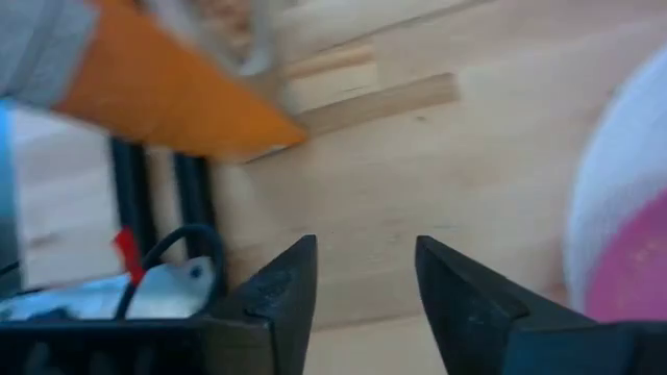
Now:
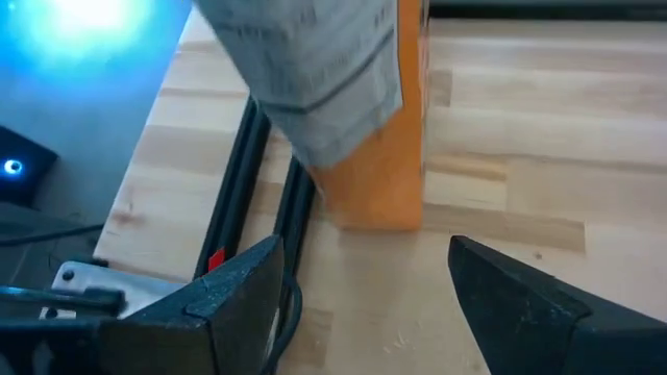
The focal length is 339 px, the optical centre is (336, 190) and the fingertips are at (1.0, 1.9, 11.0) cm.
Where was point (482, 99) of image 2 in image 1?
out of view
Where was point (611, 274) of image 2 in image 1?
[487, 109]
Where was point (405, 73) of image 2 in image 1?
out of view
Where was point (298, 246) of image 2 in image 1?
[205, 199]
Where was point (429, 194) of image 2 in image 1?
[307, 100]
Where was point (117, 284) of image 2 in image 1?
[61, 301]
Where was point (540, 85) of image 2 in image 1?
out of view
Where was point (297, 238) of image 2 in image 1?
[200, 192]
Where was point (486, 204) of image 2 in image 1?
[361, 89]
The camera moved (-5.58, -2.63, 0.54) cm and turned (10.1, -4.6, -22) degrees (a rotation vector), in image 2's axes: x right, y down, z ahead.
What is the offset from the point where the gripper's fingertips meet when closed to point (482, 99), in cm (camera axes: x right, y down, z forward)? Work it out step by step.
Match in image 1: out of view, so can't triangulate
Depth ≈ 28.7 cm
Right of the camera = (x - centre x) * depth / focal length = (482 - 336) * 28.7 / 339 = 12.4 cm
Down from the camera = (y - centre y) * depth / focal length = (99 - 190) * 28.7 / 339 = -7.7 cm
Offset = (right, down, depth) - fingertips = (12.4, -7.7, 28.7) - (1.0, 1.9, 11.0) = (11.4, -9.6, 17.7) cm
If I closed now, would that point be between the fingertips? no
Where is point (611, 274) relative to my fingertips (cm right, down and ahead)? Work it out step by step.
Match in image 1: (487, 109)
Lens distortion: small
Without the rotation = (487, 109) rotated by (-10.1, 4.6, 22) degrees = (527, 236)
Disparity in x = 527 - 611 = -84 px
Pixels from centre = 527 - 336 = 191 px
Depth = (focal length * move right - pixels from centre * move ahead) / disparity = (339 * (-5.58) - 191 * 0.54) / (-84) = (-1891.62 - 103.14) / (-84) = -1994.76 / (-84) = 23.7 cm
Right of the camera ≈ 19.5 cm
Down from the camera ≈ 5.9 cm
Offset = (right, down, depth) - fingertips = (19.5, 5.9, 23.7) - (1.0, 1.9, 11.0) = (18.5, 4.0, 12.7) cm
If I closed now, would that point be between the fingertips? no
